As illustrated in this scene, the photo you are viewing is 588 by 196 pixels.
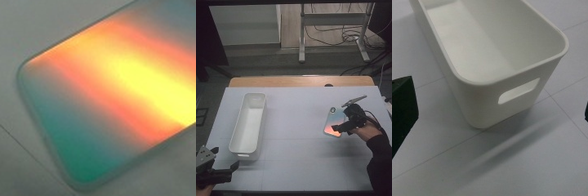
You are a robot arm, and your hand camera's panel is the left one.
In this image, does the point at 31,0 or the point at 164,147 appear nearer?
the point at 164,147

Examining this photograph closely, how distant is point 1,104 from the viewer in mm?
169

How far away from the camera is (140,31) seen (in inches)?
6.81

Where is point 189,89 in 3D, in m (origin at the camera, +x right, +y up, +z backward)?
(0.049, 0.005, -0.165)

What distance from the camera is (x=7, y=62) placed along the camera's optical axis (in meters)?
0.174

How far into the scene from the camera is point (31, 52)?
0.174 meters

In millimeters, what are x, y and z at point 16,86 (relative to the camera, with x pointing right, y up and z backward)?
(-46, 7, -171)

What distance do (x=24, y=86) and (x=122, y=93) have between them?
0.180 feet

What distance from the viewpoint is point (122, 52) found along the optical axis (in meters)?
0.171

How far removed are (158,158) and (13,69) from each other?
3.68 inches

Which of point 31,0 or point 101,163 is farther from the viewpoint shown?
point 31,0

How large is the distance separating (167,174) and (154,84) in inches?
1.82

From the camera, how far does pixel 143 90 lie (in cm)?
16.6

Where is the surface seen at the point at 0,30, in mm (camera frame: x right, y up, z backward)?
(-59, 41, -178)

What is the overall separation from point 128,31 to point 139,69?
2.3 centimetres

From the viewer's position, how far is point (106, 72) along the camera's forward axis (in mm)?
169

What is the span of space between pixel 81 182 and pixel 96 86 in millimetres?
51

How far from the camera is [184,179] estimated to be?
157 mm

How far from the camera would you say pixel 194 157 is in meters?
0.159

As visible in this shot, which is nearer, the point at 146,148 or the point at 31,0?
the point at 146,148

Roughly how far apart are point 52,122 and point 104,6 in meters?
0.075
